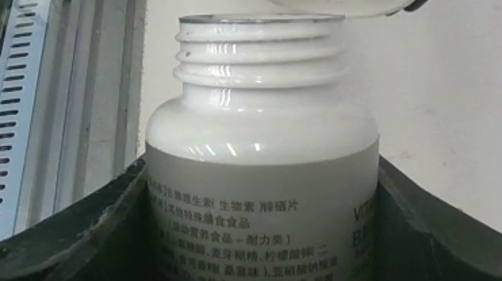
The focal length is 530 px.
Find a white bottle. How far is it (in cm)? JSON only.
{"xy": [261, 174], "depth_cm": 9.7}
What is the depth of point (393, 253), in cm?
10.2
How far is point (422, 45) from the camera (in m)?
0.43
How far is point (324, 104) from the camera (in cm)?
10.4
